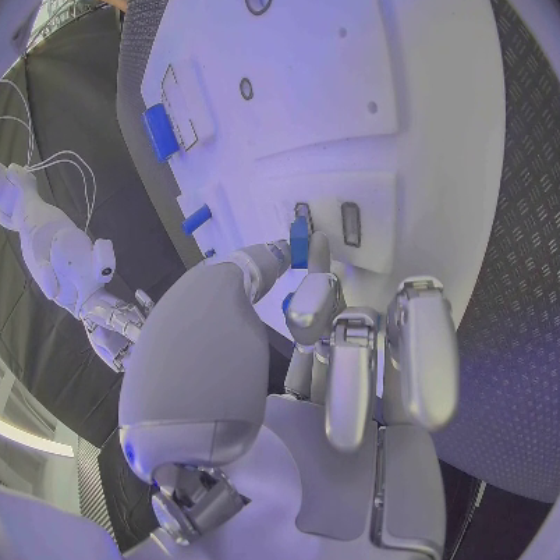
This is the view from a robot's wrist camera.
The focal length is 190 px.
From the viewpoint of this photo, the spot at column 298, row 209 is 0.129 m away.
From where the picture was taken, the spot at column 237, row 152 is about 0.147 m away.
The depth at the spot at column 273, row 80 is 0.086 m.
From the lens, the spot at column 347, row 251 is about 0.121 m away.
The direct distance between the spot at column 298, row 209 and the spot at column 160, row 149 works out to 0.196 m.
The depth at the spot at column 160, row 149 is 0.189 m.
The spot at column 347, row 251 and the spot at column 369, row 255 are 0.016 m apart.
